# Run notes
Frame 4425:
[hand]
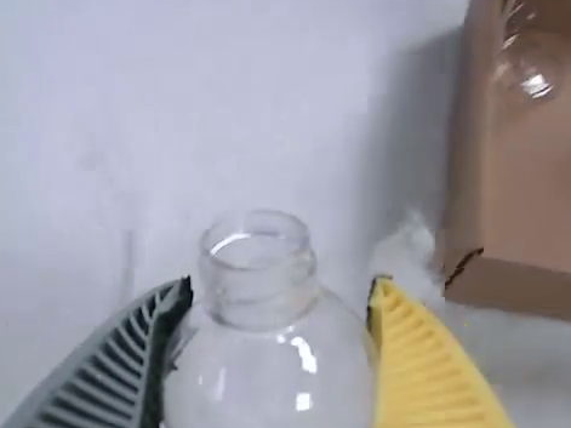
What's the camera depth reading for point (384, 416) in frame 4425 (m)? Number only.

0.089

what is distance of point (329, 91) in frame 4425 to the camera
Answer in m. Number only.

0.281

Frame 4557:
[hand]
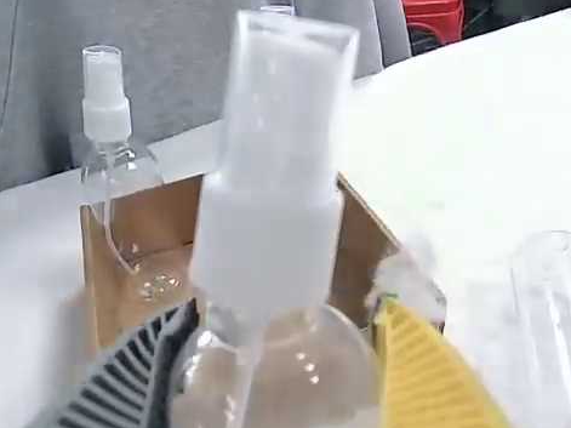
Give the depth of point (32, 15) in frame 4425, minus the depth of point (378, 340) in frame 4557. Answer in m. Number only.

0.211

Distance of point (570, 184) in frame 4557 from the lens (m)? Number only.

0.367

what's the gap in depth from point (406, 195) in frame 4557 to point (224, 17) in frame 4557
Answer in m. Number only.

0.079

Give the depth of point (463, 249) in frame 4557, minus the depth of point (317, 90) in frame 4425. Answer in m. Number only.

0.049

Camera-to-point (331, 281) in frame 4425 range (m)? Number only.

0.233

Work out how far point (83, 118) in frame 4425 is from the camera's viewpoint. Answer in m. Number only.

0.285

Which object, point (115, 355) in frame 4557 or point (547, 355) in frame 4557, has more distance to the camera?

point (547, 355) in frame 4557

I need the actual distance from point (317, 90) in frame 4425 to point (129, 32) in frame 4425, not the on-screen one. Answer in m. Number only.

0.117

